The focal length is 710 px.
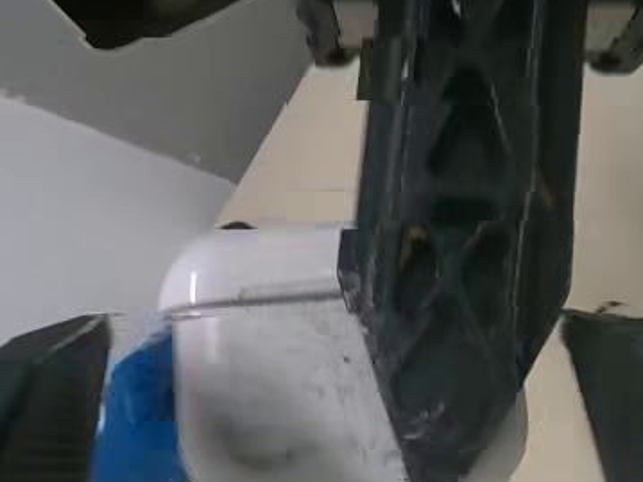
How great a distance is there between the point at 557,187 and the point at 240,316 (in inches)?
1.83

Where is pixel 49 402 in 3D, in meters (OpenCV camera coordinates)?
(-0.030, 0.018, 0.075)

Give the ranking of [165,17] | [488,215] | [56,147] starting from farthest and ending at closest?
[56,147]
[165,17]
[488,215]

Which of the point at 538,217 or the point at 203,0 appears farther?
the point at 203,0

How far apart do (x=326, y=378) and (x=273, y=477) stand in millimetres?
16

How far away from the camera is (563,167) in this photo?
0.090 metres

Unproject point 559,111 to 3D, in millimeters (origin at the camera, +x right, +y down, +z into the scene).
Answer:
(30, -16, 90)

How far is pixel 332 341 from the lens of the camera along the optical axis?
10.0 centimetres

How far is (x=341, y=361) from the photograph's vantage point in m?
0.099

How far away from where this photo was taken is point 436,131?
0.292ft

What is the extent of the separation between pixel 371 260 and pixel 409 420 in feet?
0.069

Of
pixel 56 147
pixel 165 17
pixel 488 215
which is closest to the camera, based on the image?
pixel 488 215

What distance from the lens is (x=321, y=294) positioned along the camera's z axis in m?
0.102

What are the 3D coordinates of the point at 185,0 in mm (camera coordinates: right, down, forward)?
(-25, -44, 129)

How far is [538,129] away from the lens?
0.089 m

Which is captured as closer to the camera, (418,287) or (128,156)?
(418,287)

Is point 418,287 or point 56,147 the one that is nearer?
point 418,287

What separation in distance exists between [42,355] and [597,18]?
87 millimetres

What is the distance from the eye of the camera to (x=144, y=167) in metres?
0.891

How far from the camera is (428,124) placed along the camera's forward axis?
0.089m

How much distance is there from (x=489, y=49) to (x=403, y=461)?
0.178 feet

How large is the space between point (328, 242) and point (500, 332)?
0.099 ft

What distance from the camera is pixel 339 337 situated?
3.94 inches
